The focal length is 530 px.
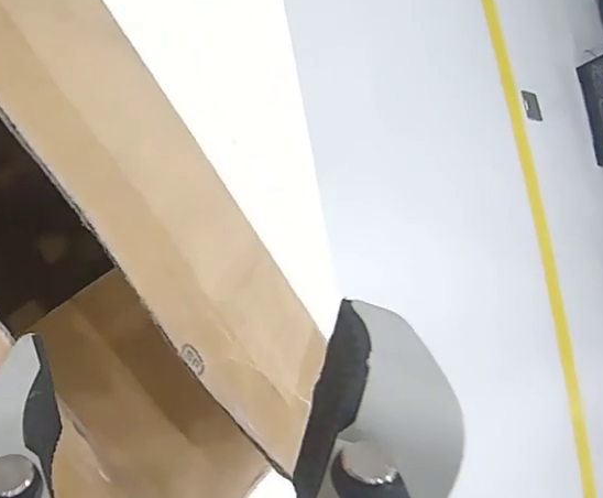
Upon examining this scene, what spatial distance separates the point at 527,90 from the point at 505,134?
12.33 inches

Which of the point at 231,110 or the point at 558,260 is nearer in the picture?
the point at 231,110

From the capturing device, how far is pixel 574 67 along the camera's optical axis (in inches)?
105.51

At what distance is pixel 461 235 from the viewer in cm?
180.8

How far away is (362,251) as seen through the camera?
4.908 feet

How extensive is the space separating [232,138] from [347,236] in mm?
1007

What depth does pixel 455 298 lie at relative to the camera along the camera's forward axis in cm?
171.1

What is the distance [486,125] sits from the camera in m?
2.072

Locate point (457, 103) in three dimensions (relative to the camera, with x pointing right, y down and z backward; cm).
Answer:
(50.0, -47.1, -198.3)

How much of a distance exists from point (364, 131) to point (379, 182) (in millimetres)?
150

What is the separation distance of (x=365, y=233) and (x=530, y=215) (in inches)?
34.71

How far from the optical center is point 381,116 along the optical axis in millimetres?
1698

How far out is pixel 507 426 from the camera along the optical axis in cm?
172.9

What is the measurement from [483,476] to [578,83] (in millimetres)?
1870

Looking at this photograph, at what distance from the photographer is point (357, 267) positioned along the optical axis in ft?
4.808

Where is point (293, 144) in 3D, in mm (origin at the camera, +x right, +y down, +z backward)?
(-13, -94, -525)

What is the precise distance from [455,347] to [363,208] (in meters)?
0.505

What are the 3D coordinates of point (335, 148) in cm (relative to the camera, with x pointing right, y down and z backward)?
(7.6, -26.1, -153.1)

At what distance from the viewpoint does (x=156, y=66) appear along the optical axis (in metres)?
0.455

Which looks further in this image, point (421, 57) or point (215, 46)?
point (421, 57)
